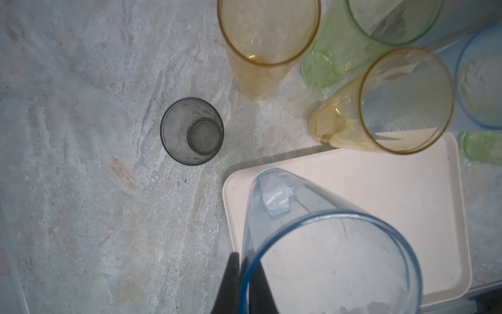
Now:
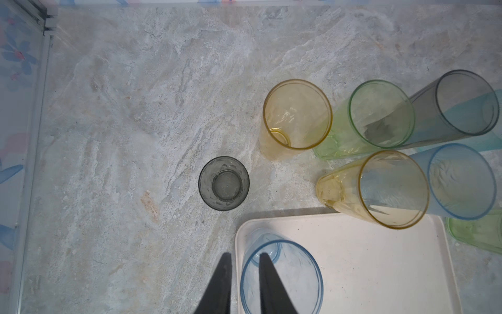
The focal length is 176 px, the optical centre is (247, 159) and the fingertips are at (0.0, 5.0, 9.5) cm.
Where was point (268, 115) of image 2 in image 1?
[230, 32]
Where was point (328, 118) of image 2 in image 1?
[315, 12]
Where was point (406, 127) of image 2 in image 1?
[430, 11]
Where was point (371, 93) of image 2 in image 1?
out of view
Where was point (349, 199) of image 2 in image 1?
[349, 128]
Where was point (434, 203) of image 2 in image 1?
[460, 114]
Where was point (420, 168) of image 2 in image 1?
[446, 68]
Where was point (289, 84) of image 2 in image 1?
out of view
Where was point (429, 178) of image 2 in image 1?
[456, 82]
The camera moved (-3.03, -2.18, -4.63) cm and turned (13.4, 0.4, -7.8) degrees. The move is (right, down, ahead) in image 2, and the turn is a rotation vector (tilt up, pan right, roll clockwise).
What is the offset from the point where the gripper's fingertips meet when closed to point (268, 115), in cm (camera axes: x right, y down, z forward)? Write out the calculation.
Match in image 1: (230, 32)
Lens distortion: small
With the camera's turn undone = (230, 32) rotated by (-13.4, -0.4, 7.8) degrees = (244, 85)
Shift in y = 85 - 115 = -30 px
Pixels from centre = 85 - 159 = -74 px
Depth = (focal length * move down - pixels from centre * move ahead) / shift = (176 * (-2.18) - (-74) * (-4.63)) / (-30) = (-383.68 - 342.62) / (-30) = -726.3 / (-30) = 24.2 cm
Right of the camera: about 2.9 cm
Down from the camera: about -5.7 cm
Offset = (right, down, depth) - fingertips = (2.9, -5.7, 24.2) - (0.0, 5.0, 9.5) = (2.9, -10.7, 14.7) cm
Would closing now pinch that exact spot? no
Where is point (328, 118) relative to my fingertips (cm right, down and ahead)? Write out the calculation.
Match in image 1: (315, 12)
Lens distortion: small, but non-square pixels can throw off triangulation
Depth: about 21.0 cm
Right of the camera: about 9.7 cm
Down from the camera: about -4.6 cm
Offset = (right, down, depth) - fingertips = (9.7, -4.6, 21.0) - (0.0, 5.0, 9.5) = (9.7, -9.6, 11.5) cm
Would closing now pinch that exact spot? no
